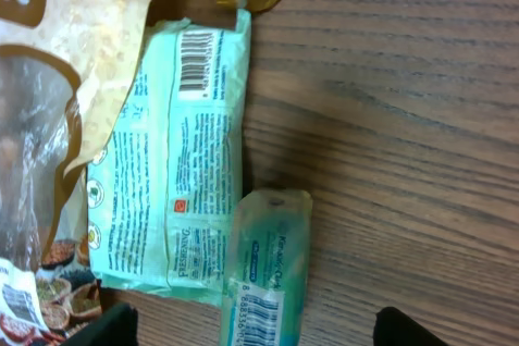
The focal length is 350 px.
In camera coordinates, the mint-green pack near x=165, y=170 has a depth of 0.152 metres.
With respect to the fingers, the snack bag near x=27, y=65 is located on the left.
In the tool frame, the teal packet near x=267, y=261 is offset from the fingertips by 0.001 metres to the right, 0.002 metres up and 0.025 metres forward.
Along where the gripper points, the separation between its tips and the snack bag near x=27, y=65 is 0.084 metres.
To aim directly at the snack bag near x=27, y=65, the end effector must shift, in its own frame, up.
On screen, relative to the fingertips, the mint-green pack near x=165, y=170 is higher.
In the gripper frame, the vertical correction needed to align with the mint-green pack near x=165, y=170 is 0.018 metres up.
